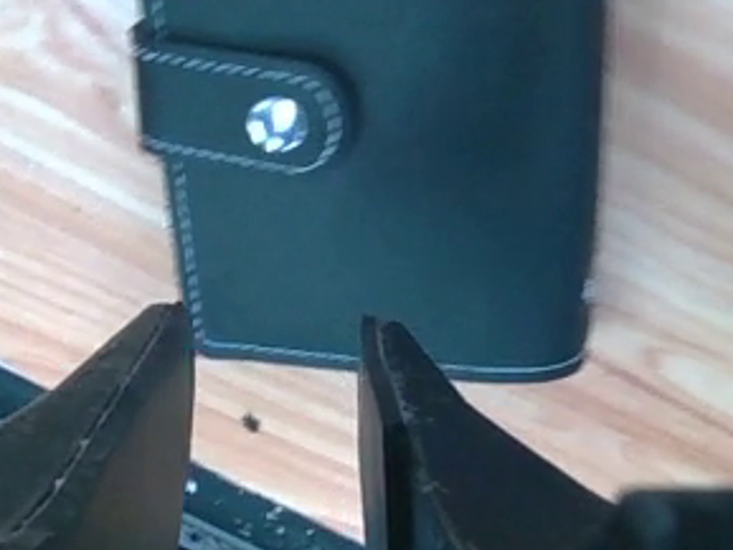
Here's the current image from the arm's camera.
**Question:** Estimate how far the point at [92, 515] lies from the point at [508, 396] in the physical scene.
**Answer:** Roughly 14.2 centimeters.

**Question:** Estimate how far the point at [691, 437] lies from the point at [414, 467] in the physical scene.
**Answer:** Roughly 14.2 centimeters.

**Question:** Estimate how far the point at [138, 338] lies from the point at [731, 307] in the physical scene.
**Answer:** Roughly 12.0 centimeters.

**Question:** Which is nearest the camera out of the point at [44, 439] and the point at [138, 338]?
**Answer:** The closer one is the point at [44, 439].

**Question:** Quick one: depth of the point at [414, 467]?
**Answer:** Somewhere near 9.2 centimeters.

